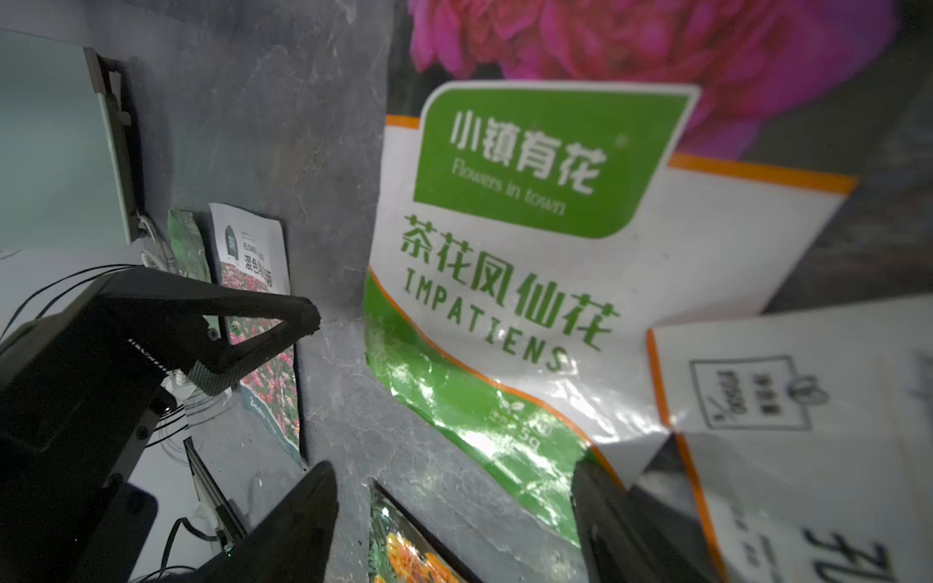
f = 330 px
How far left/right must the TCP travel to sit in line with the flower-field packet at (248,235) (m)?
Left 0.145 m
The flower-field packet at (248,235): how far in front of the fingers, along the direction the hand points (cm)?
15.1 cm
